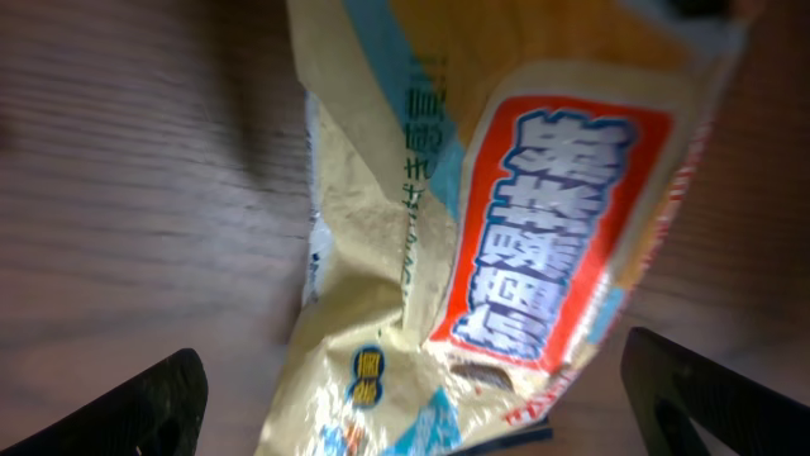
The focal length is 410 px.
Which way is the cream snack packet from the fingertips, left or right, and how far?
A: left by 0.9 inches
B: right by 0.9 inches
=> B
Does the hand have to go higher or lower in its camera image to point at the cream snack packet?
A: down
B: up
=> B
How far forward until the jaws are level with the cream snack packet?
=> 0.7 inches
